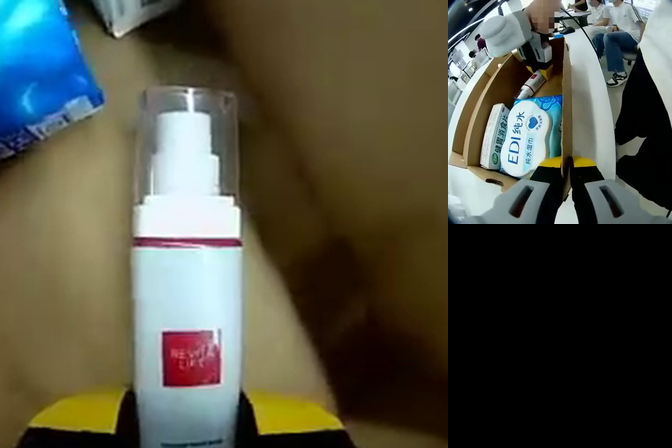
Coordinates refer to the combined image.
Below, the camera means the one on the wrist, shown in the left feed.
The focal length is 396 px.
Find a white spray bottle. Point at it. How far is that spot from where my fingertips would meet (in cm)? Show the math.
Where the fingertips would meet: pixel (203, 380), depth ≈ 12.8 cm
White spray bottle: pixel (187, 321), depth ≈ 9.7 cm
Forward = object depth − fingertip depth = 9.7 − 12.8 = -3.1 cm
Right of the fingertips ≈ -0.7 cm
Down from the fingertips ≈ -2.9 cm
Total distance = √(forward² + right² + down²) = √((-3.1)² + (-0.7)² + (-2.9)²) = 4.3 cm
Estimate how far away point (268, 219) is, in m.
0.125
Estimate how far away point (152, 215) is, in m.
0.100
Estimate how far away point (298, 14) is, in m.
0.078
